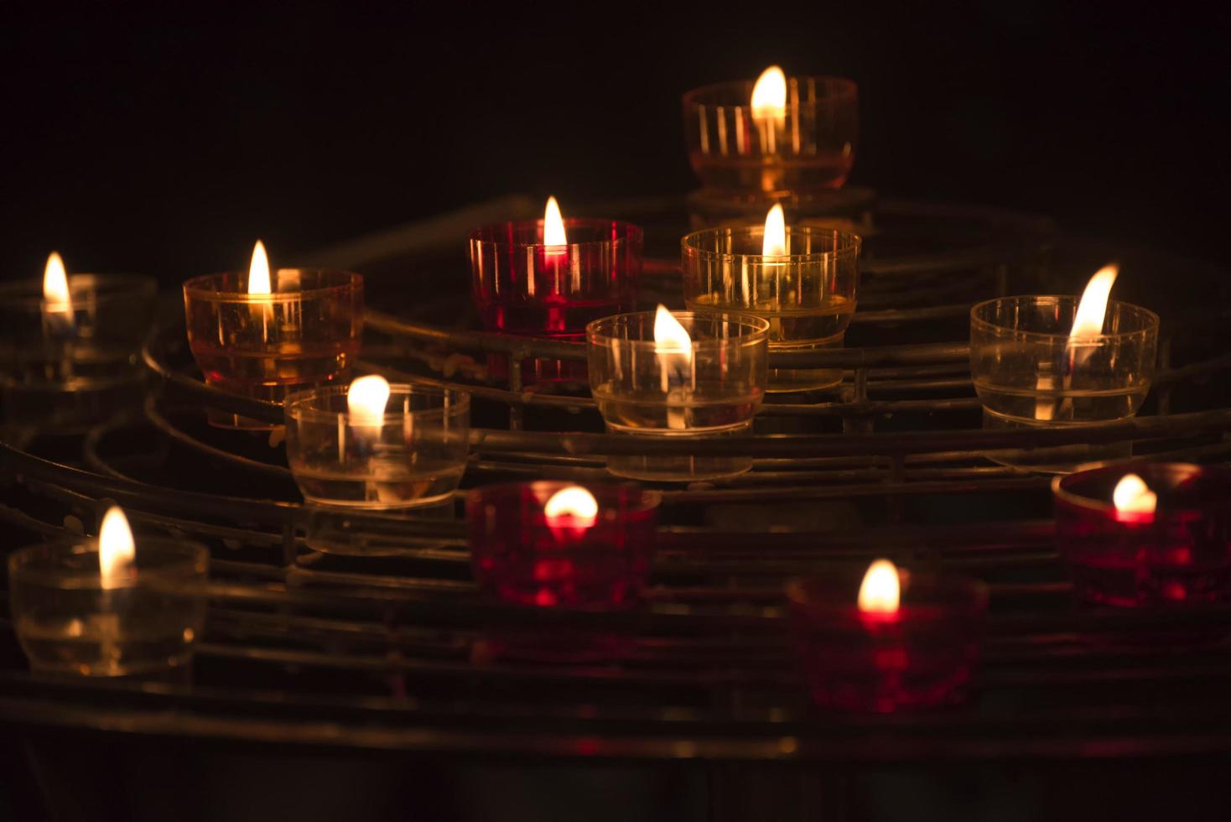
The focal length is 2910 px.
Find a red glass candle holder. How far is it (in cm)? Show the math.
Location: (888, 640)
Opposite edges: (794, 640), (981, 640)
Span in the image = 981 - 794 = 187 px
Physical span ~ 4.8 cm
Depth = focal length * physical span / span in the image = 2910 * 4.8 / 187 = 74.7 cm
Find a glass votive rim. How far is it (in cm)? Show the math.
Location: (1062, 326)
Opposite edges: (970, 314), (1157, 324)
Span in the image = sqrt((1157 - 970)**2 + (324 - 314)**2) = 187 px
Physical span ~ 6.0 cm
Depth = focal length * physical span / span in the image = 2910 * 6.0 / 187 = 93.4 cm
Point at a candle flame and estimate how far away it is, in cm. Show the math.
Location: (115, 548)
Opposite edges: (113, 586), (116, 507)
Span in the image = sqrt((116 - 113)**2 + (586 - 507)**2) = 79 px
Physical span ~ 2.2 cm
Depth = focal length * physical span / span in the image = 2910 * 2.2 / 79 = 81.0 cm
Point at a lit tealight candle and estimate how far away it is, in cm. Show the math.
Location: (673, 366)
Opposite edges: (663, 305), (683, 429)
Span in the image = sqrt((683 - 663)**2 + (429 - 305)**2) = 126 px
Physical span ~ 3.8 cm
Depth = focal length * physical span / span in the image = 2910 * 3.8 / 126 = 87.8 cm
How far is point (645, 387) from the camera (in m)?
0.877
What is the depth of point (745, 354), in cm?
87.2
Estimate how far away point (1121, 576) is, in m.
0.795
